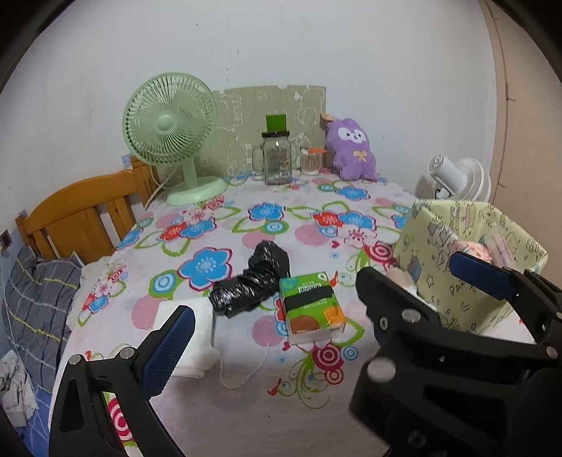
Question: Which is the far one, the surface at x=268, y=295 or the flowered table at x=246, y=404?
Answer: The surface at x=268, y=295

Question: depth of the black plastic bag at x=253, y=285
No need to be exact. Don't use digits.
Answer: Twenty-three centimetres

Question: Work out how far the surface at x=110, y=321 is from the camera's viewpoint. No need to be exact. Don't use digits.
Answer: Twenty-one centimetres

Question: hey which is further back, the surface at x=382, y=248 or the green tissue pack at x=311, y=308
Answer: The surface at x=382, y=248

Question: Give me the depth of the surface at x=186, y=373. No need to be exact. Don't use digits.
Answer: Fifteen centimetres

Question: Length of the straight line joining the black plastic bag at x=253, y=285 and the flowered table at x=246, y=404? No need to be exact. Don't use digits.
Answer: Thirteen centimetres

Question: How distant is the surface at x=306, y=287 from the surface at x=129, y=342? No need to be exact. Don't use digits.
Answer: Twenty-two centimetres

